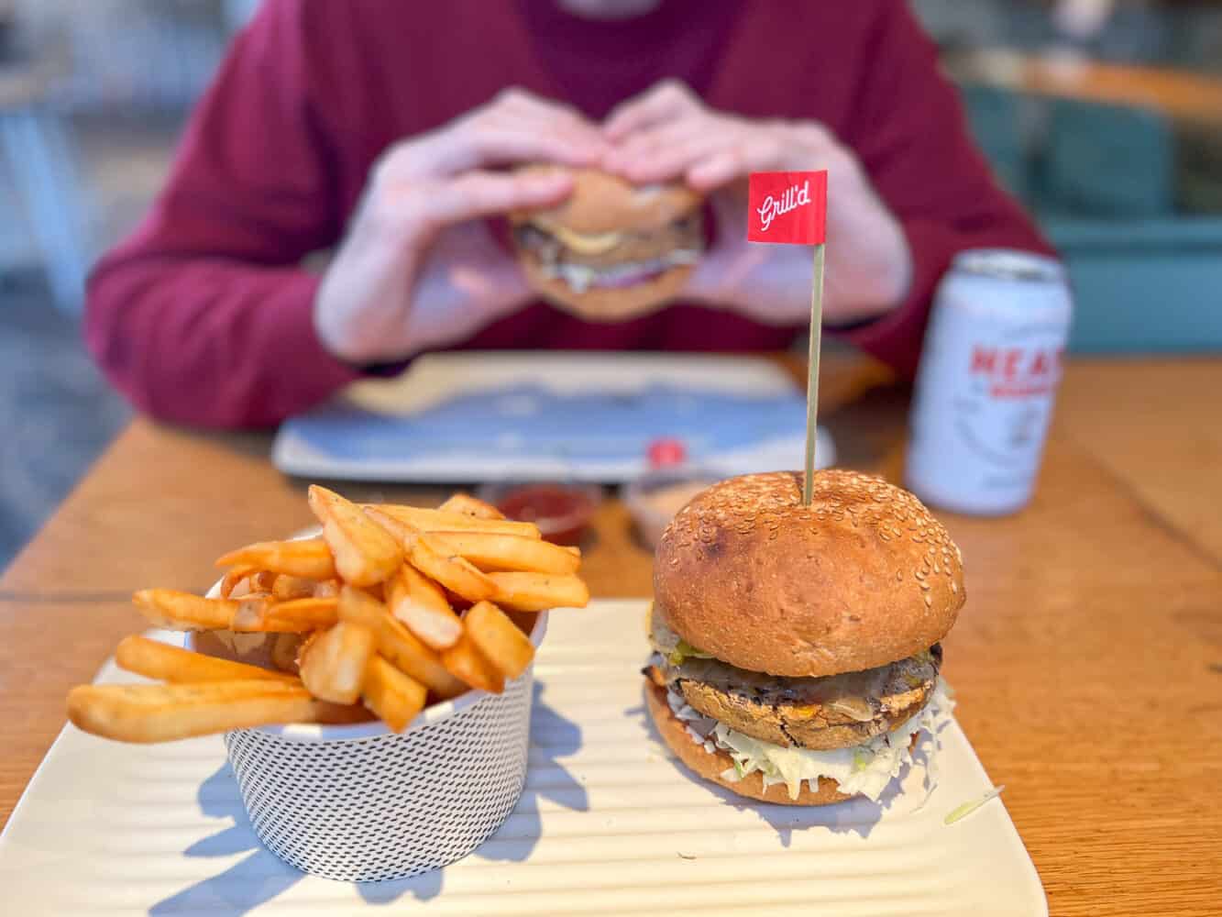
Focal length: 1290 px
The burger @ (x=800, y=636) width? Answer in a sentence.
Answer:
Width-wise, the burger @ (x=800, y=636) comes in at 4.1 in.
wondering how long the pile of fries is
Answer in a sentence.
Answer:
The longest side of the pile of fries is approximately 6.5 in.
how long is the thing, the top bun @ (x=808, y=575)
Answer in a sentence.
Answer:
Judging from the image, the top bun @ (x=808, y=575) is about 4.3 in long.
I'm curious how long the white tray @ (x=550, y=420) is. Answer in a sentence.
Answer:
End to end, the white tray @ (x=550, y=420) spans about 12.0 in.
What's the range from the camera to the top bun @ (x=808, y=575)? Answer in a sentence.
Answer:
The z-distance from the camera to the top bun @ (x=808, y=575) is 17.6 in.
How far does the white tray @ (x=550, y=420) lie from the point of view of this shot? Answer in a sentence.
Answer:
Seen from the camera, the white tray @ (x=550, y=420) lies at a depth of 29.6 in.
